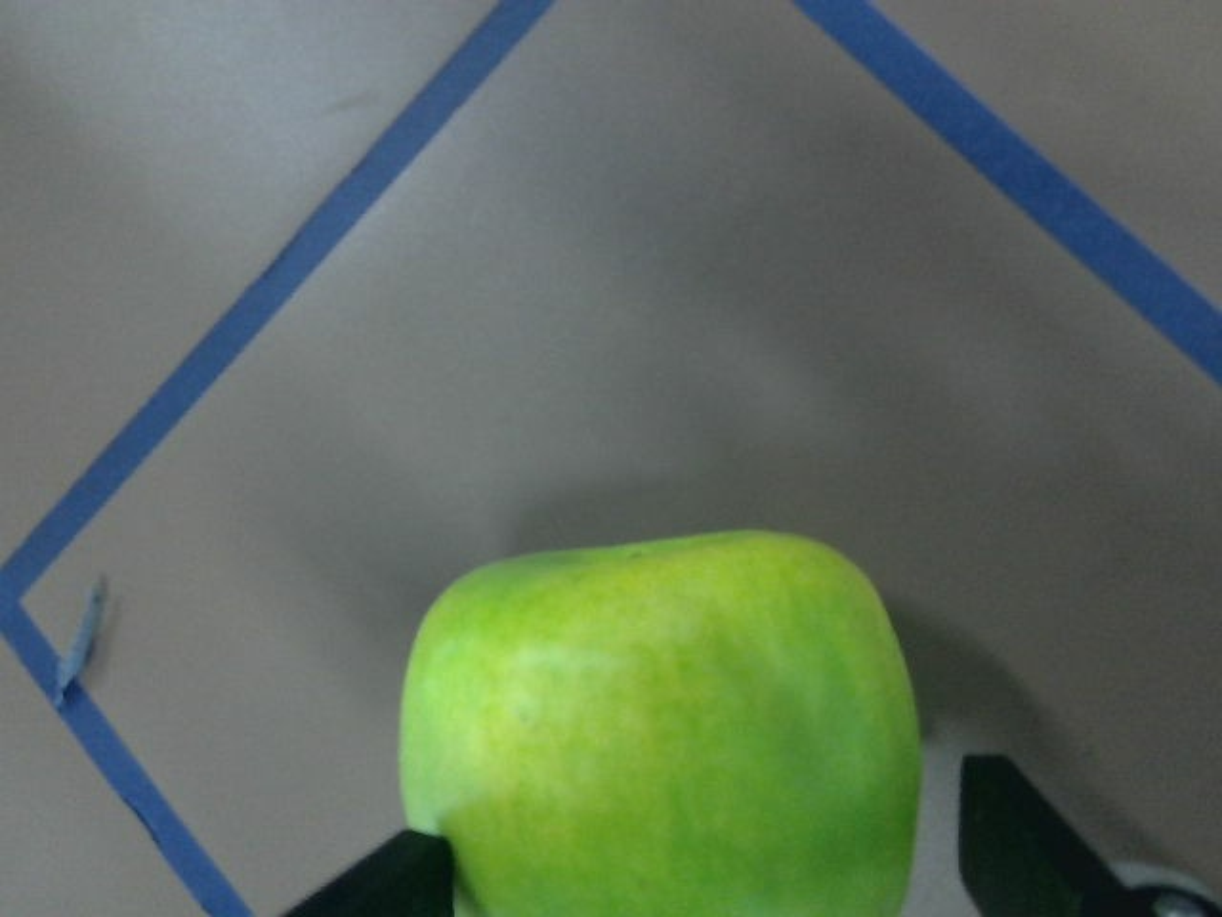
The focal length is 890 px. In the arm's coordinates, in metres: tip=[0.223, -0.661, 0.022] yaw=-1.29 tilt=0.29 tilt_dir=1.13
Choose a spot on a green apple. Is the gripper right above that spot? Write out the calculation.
Green apple: at (655, 726)
Where the gripper would land: (684, 779)
Gap right in the picture ≈ 0.002 m
Gap up in the picture ≈ 0.018 m
Picture right, in the arm's axes = (cos(yaw), sin(yaw)) = (cos(-1.29), sin(-1.29)) = (0.277, -0.961)
Picture up, in the arm's axes = (-sin(yaw), cos(yaw)) = (0.961, 0.277)
Move = gap right × picture right + gap up × picture up = 0.002 × (0.277, -0.961) + 0.018 × (0.961, 0.277) = (0.018, 0.003) m
Goal = tip + move = (0.223, -0.661) + (0.018, 0.003) = (0.241, -0.658) m
Distance to move = √(0.018² + 0.003²) = 0.018 m
Lined up (within 0.02 m)? 0.018 < 0.02, so yes
